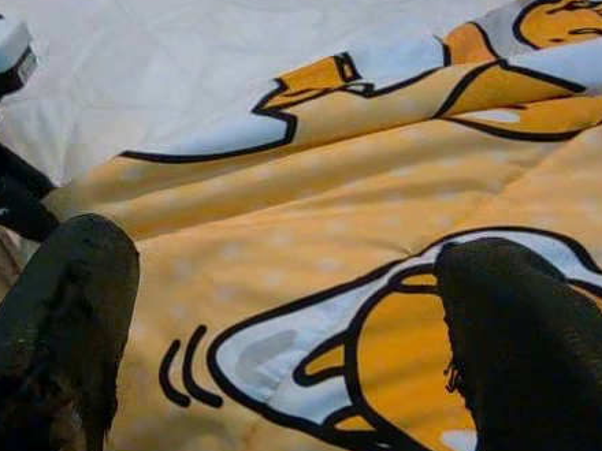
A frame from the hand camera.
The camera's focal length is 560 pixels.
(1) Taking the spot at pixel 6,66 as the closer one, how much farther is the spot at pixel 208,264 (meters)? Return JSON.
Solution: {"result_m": 0.056}
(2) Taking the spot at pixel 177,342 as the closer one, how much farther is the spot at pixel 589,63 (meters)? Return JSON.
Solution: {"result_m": 0.082}
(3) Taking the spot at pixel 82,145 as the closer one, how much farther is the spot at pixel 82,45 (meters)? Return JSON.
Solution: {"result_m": 0.069}
